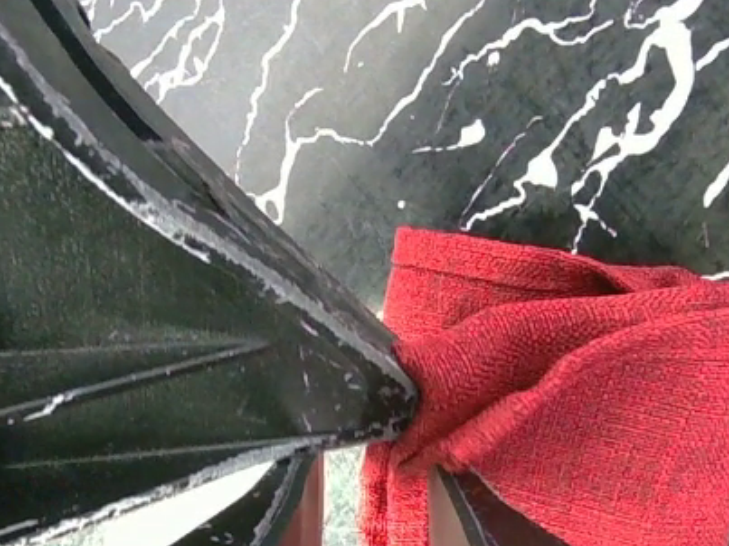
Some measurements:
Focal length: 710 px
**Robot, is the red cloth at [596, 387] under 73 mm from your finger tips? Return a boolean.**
True

